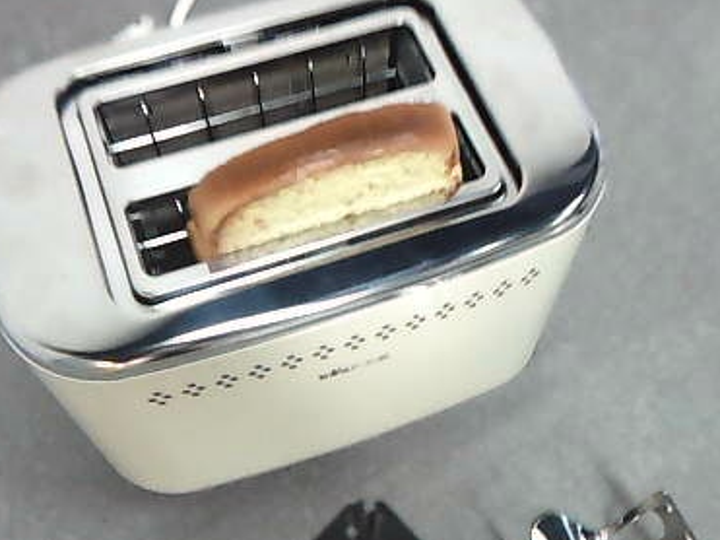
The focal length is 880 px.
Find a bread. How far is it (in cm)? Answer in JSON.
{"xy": [354, 168], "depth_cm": 31.1}
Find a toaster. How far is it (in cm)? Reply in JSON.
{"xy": [216, 371], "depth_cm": 33.4}
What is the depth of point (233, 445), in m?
0.41
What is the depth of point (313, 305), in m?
0.32
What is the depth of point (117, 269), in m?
0.33
